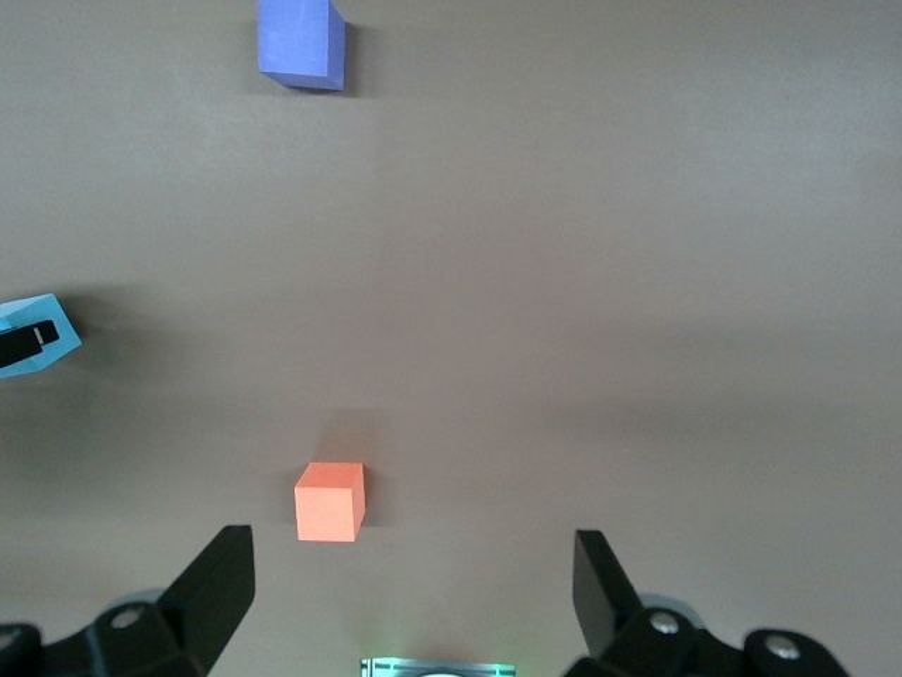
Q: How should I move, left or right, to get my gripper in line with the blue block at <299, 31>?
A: left
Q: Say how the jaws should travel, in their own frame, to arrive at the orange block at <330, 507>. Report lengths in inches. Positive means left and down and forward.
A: (+4.5, +6.2, +15.1)
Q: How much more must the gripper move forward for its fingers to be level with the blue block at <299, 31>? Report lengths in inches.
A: 12.9
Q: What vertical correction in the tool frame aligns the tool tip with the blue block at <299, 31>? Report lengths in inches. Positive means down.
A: -11.2
